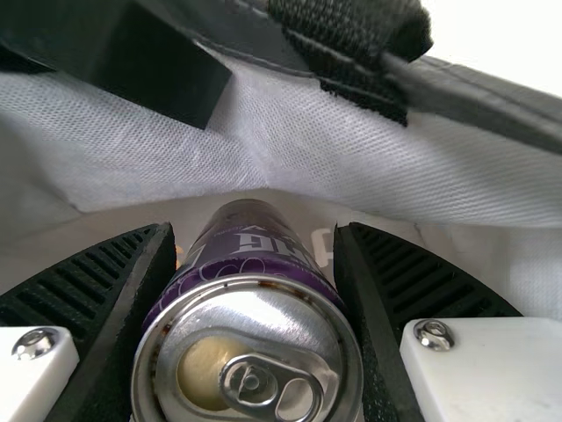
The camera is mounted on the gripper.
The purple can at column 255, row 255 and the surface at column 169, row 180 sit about 7.1 cm from each other.
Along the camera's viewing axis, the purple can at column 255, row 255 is 8.8 cm out.
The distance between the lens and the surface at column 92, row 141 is 12.1 cm.
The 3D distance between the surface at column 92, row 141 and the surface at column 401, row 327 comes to 11.5 cm.
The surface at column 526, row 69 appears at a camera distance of 26.2 cm.
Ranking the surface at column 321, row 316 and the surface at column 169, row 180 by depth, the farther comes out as the surface at column 169, row 180.
